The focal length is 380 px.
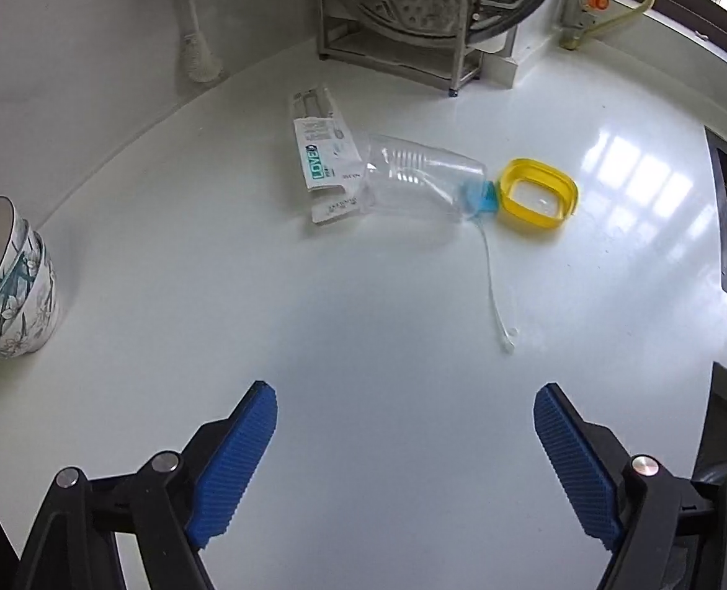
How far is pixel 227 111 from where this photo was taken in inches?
16.16

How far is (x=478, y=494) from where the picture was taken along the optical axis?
0.632 feet

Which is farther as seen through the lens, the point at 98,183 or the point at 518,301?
the point at 98,183

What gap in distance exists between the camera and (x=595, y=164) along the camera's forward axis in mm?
346

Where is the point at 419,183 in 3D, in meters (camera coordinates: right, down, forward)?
(0.044, -0.090, 0.294)

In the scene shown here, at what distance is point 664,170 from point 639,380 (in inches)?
12.27

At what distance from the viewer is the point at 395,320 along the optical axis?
0.26 m

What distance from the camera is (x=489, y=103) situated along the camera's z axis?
40.6 centimetres

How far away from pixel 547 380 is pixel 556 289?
0.08 meters

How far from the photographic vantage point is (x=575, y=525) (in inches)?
6.84

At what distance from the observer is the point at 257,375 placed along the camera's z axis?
0.24 meters

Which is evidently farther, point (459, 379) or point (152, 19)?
point (152, 19)

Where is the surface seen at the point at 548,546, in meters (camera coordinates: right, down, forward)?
(0.105, 0.152, 0.170)

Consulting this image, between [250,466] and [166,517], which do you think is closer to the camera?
[166,517]

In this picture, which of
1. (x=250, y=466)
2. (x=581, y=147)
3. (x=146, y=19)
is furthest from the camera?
(x=581, y=147)

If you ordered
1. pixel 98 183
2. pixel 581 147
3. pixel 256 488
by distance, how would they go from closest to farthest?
pixel 256 488, pixel 98 183, pixel 581 147

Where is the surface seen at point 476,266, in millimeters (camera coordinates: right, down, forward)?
(85, -21, 277)

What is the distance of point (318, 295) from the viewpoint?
10.59 inches

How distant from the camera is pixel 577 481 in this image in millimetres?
74

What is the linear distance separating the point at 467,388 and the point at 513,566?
0.390 feet

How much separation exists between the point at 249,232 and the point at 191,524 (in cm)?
26.7

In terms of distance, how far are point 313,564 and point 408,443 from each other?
0.09 metres

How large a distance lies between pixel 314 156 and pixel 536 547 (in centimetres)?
34.0
